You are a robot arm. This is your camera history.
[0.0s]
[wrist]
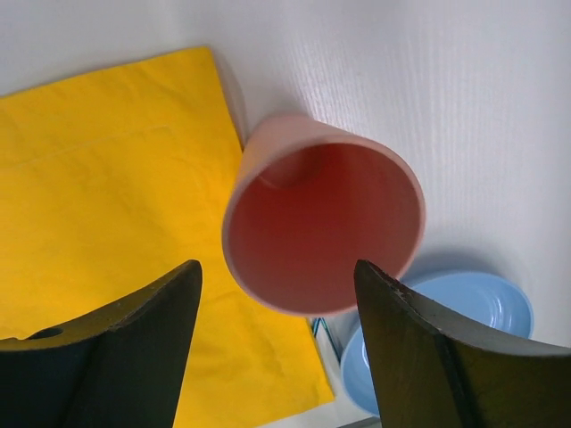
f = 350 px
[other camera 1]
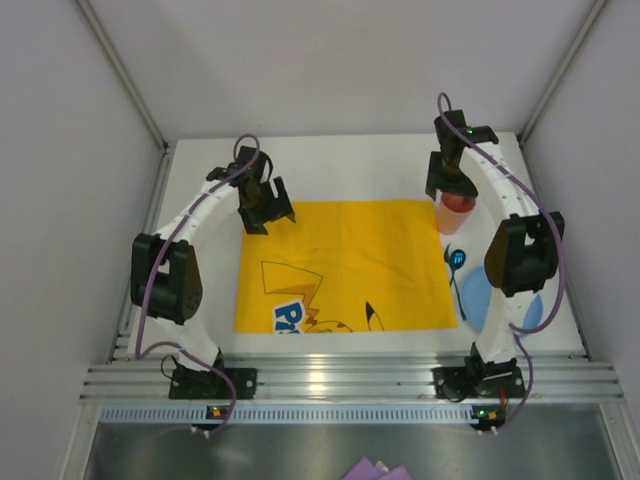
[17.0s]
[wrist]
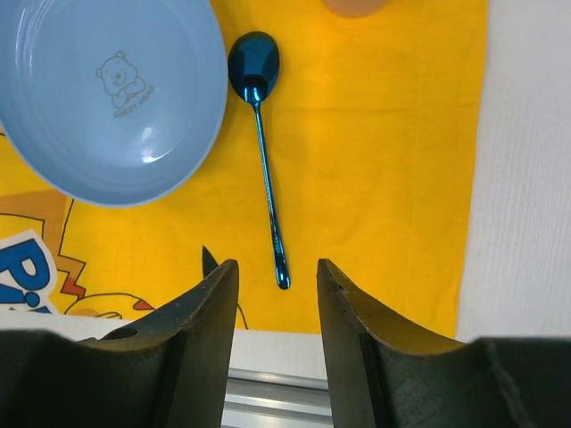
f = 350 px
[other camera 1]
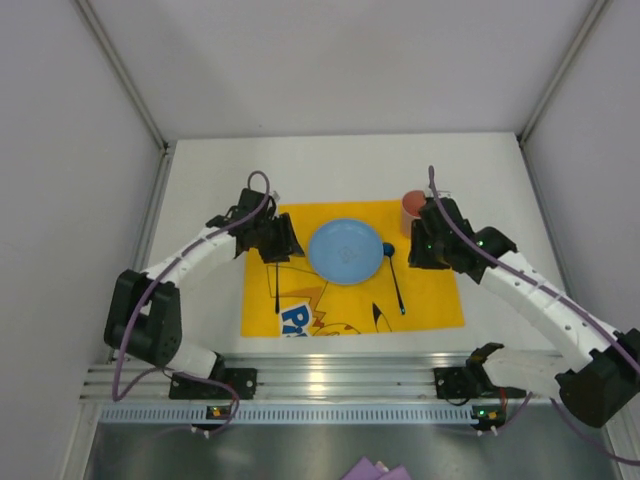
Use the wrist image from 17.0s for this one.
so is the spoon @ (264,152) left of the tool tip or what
Yes
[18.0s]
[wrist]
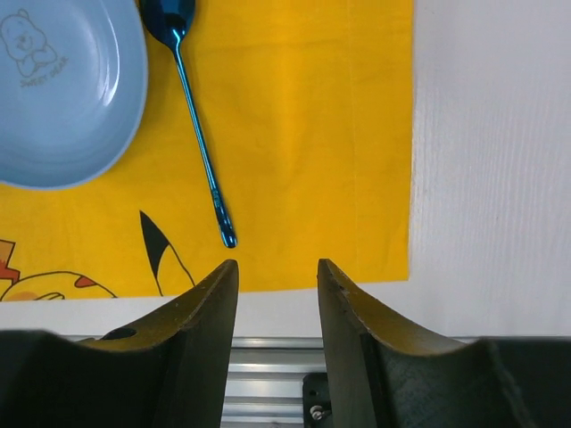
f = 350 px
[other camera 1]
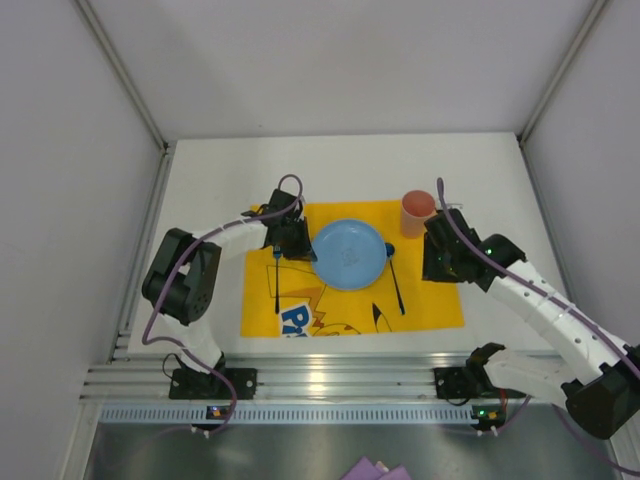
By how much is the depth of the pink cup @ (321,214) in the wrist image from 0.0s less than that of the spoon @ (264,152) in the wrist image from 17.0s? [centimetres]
4.8 cm
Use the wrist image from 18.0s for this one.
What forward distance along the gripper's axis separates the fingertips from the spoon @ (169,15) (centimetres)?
About 17.6 cm
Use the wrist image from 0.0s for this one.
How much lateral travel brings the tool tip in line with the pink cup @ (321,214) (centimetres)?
2.7 cm to the right
